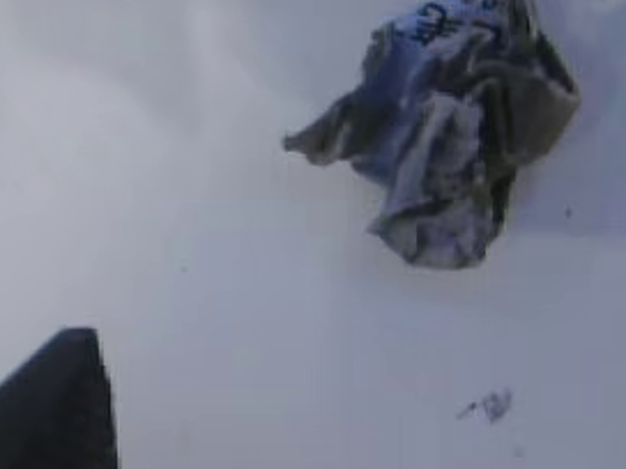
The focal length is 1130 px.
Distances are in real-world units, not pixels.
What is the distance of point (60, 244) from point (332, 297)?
0.044m

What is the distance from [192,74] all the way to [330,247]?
3.4 cm

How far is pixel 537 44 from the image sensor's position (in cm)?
14.4

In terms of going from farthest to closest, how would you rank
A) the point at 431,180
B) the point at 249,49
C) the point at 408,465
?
the point at 408,465 → the point at 249,49 → the point at 431,180

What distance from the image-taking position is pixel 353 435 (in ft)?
0.617

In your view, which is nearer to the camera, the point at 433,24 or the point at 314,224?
the point at 433,24

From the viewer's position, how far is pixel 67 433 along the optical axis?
106mm

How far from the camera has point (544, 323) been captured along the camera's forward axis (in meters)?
0.173

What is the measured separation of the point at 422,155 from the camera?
136 millimetres

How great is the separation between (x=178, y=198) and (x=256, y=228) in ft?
0.042

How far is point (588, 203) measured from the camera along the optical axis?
163 mm

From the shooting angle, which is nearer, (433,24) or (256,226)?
(433,24)

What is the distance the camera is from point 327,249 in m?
0.174

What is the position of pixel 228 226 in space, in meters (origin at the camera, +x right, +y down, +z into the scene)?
(-0.013, -0.001, 0.176)

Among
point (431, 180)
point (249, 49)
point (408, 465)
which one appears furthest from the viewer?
point (408, 465)

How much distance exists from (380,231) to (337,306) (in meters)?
0.028

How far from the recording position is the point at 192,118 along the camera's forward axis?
0.555ft

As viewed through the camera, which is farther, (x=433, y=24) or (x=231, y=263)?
(x=231, y=263)

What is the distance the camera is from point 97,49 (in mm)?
167

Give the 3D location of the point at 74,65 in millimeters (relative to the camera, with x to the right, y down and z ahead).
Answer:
(-35, -25, 169)

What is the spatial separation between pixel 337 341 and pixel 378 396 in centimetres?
1.2

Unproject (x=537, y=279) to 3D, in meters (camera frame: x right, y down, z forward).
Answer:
(0.034, 0.007, 0.170)
